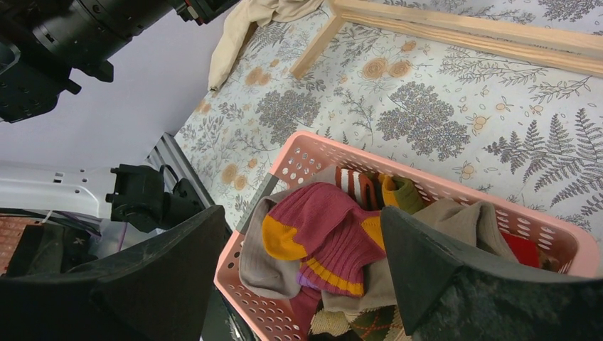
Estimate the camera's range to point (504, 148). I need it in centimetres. Roughly 31.7 cm from the viewpoint.
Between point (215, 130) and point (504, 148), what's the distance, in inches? About 20.1 in, straight-line.
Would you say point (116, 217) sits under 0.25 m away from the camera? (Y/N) N
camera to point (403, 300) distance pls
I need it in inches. Point (403, 300) sits about 4.6 in away.
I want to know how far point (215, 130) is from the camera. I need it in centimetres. 63.7 cm, roughly.
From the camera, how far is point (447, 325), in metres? That's 0.082 m.
